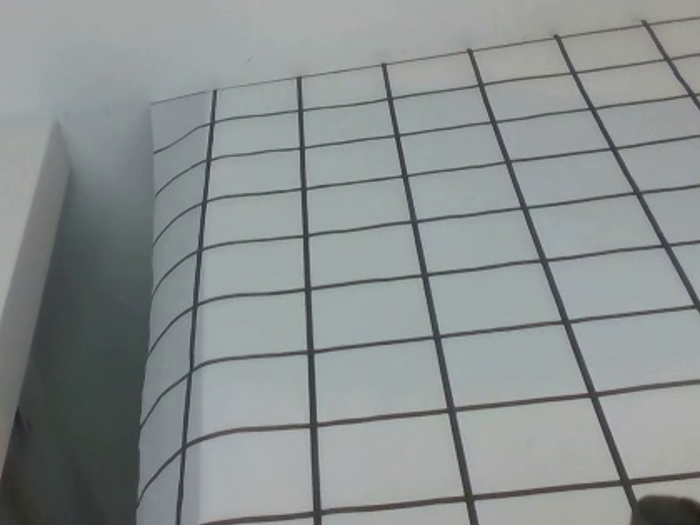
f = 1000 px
(1) please estimate depth for the white grid-lined tablecloth @ (x=447, y=320)
No need to be exact.
Solution: 43 centimeters
(2) How far away from the viewer does the spot at pixel (x=239, y=57) sit? No need to be exact.
Solution: 63 centimeters
(3) depth from camera for the spot at pixel (x=437, y=334)
No need to be exact.
Solution: 43 centimeters
(4) Which is further into the scene, the spot at pixel (x=549, y=375) or the spot at pixel (x=444, y=39)?
Solution: The spot at pixel (x=444, y=39)
(5) The white grid-lined tablecloth @ (x=447, y=320) to the spot at pixel (x=489, y=135), how far? No need to be exact.
Solution: 16 centimeters
(6) Is the separation between the spot at pixel (x=489, y=135) and the camera under 30 centimeters?
Solution: No
(7) Let me know the depth of the spot at pixel (x=290, y=304). No need to be exact.
Solution: 46 centimeters
(8) I need the actual distance from the spot at pixel (x=290, y=304) to the spot at pixel (x=507, y=190), not the on-screen one. No need to be exact.
Solution: 13 centimeters
